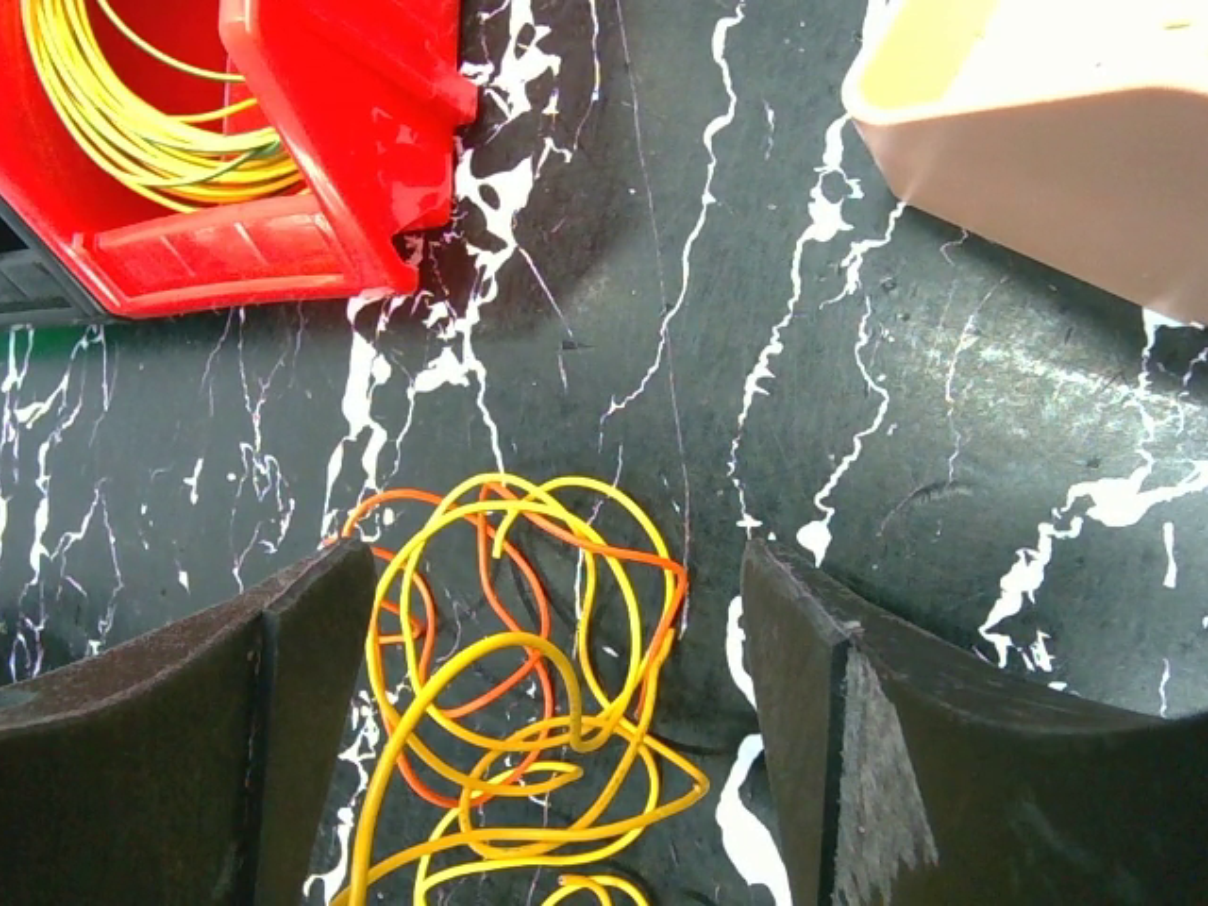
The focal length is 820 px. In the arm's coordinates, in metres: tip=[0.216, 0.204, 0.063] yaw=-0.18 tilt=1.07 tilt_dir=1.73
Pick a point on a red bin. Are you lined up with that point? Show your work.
Red bin: at (344, 65)
Spot straight below the gripper: (669, 553)
Gap right in the image ≈ -0.051 m
Gap up in the image ≈ 0.110 m
Image right, in the arm's axes = (cos(yaw), sin(yaw)) = (cos(-0.18), sin(-0.18)) = (0.984, -0.179)
Image up, in the arm's axes = (-sin(yaw), cos(yaw)) = (0.179, 0.984)
Move = gap right · image right + gap up · image up = -0.051 · (0.984, -0.179) + 0.110 · (0.179, 0.984) = (-0.030, 0.117) m
New position = tip + move = (0.216, 0.204) + (-0.030, 0.117) = (0.186, 0.321) m
Length of the move = √((-0.030)² + 0.117²) = 0.121 m
Lined up (within 0.02 m)? 0.121 ≥ 0.02, so no
